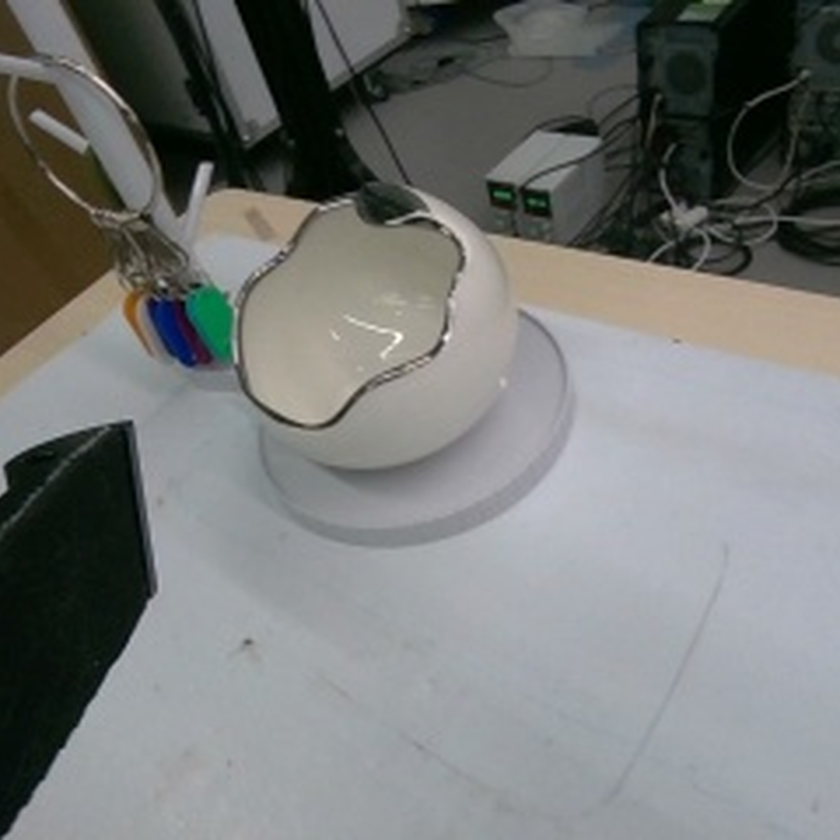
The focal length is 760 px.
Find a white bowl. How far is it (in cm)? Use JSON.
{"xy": [379, 316], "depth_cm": 39.8}
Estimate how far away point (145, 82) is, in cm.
219.1
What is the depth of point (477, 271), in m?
0.32
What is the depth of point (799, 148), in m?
1.52
